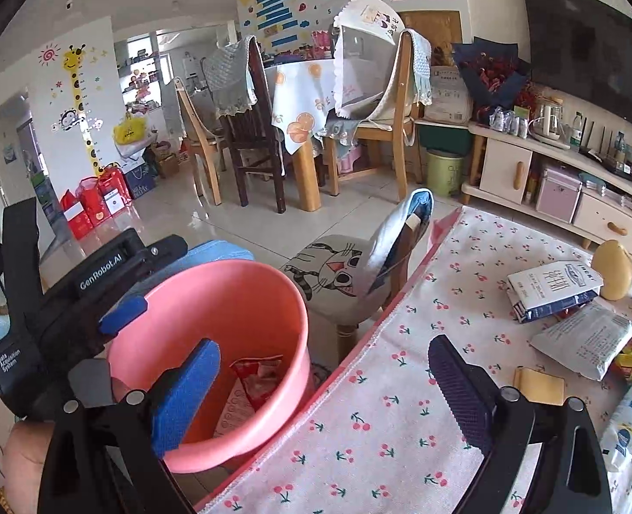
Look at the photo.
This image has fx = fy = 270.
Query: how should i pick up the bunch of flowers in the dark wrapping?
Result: hold it gently around the wrapped base and keep it upright so the flowers don't get crushed.
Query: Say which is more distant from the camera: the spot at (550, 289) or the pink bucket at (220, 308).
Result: The pink bucket
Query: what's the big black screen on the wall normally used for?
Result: watching shows and movies
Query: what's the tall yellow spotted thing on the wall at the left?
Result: it's a giraffe decoration on the wall.
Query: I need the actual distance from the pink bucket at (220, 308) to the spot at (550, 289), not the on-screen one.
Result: 385 millimetres
